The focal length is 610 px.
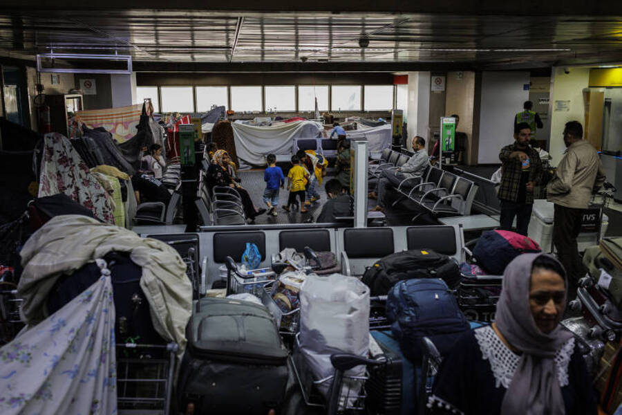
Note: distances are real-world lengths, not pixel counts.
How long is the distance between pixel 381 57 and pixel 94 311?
11.6 metres

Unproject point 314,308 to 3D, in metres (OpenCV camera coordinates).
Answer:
(0.02, 0.58, 3.49)

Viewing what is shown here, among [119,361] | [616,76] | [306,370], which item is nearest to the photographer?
[119,361]

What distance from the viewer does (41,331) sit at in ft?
8.86

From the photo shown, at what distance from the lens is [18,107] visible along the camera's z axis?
12.2 meters

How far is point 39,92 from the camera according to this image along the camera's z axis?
532 inches

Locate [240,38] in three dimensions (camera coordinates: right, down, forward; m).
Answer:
(-0.87, -2.10, 7.62)

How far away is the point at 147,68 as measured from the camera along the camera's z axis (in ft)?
55.3

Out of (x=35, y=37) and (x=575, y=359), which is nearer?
(x=575, y=359)

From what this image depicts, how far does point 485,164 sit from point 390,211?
8001 mm

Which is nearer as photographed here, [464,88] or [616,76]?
[616,76]

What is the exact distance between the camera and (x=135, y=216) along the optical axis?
26.8ft

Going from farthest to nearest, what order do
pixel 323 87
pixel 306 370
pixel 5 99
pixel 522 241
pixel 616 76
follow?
pixel 323 87 > pixel 616 76 > pixel 5 99 > pixel 522 241 > pixel 306 370

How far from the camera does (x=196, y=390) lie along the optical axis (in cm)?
315

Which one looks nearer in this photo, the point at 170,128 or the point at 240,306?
the point at 240,306

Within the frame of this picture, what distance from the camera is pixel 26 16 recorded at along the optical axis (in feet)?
16.9

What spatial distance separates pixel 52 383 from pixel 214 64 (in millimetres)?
14573

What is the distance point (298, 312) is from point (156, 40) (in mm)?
5008

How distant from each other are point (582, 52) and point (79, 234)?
35.7ft

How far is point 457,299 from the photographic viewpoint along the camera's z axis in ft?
15.4

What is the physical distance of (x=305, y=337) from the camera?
11.7 ft

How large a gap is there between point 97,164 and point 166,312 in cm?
574

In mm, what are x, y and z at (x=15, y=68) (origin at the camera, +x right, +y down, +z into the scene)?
(-5812, -2726, 12047)
